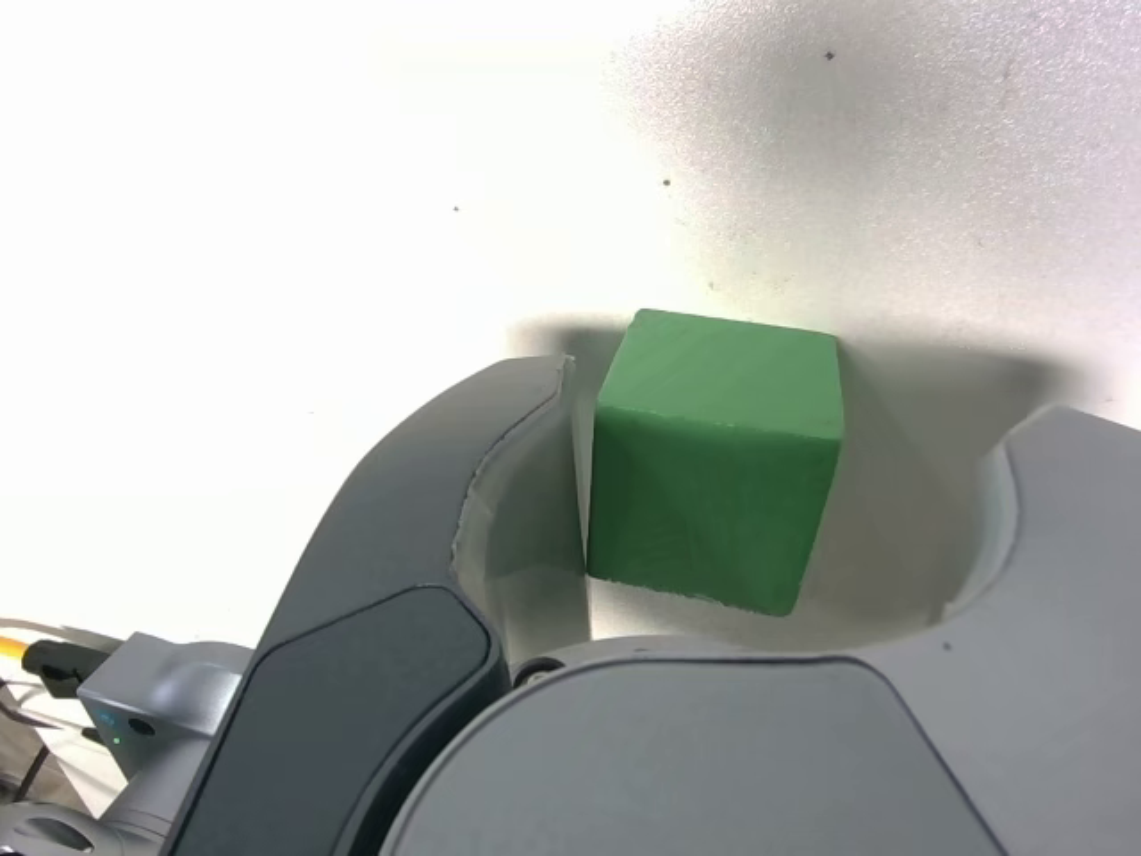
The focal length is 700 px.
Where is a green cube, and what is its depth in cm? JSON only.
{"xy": [719, 418], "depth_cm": 10.9}
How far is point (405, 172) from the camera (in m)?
0.144
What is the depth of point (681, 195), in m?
0.132
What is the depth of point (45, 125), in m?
0.162
